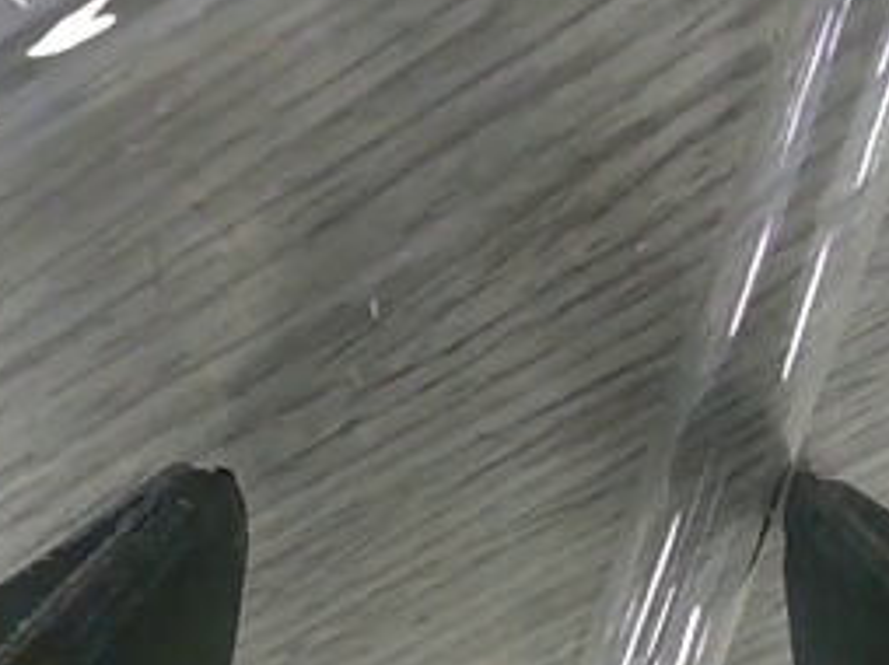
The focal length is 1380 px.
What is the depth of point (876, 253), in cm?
14.5
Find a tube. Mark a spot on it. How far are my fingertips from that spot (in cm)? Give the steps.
Where the fingertips would meet: pixel (508, 512), depth ≈ 14.9 cm
Tube: pixel (803, 222), depth ≈ 14.4 cm
Forward = object depth - fingertip depth = 14.4 - 14.9 = -0.5 cm
Right of the fingertips ≈ 3.1 cm
Down from the fingertips ≈ -3.1 cm
Distance = sqrt(forward^2 + right^2 + down^2) = sqrt((-0.5)^2 + 3.1^2 + (-3.1)^2) = 4.4 cm
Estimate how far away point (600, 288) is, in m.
0.148
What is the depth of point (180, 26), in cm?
14.2
